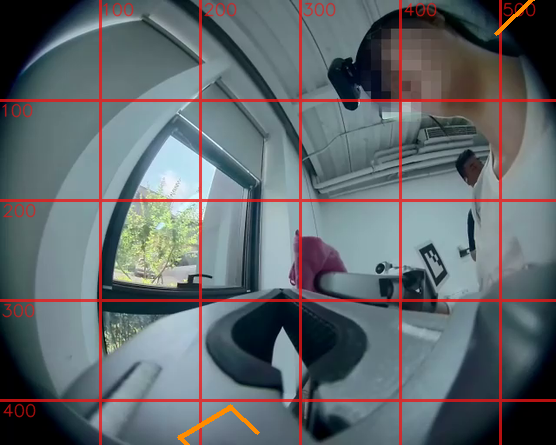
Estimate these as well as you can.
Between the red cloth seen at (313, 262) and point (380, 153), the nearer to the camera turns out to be the red cloth seen at (313, 262).
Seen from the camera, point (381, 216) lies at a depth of 1.8 meters.
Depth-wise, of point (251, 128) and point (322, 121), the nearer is point (251, 128).
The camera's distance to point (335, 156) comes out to 1.9 meters.
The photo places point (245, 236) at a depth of 0.9 meters.
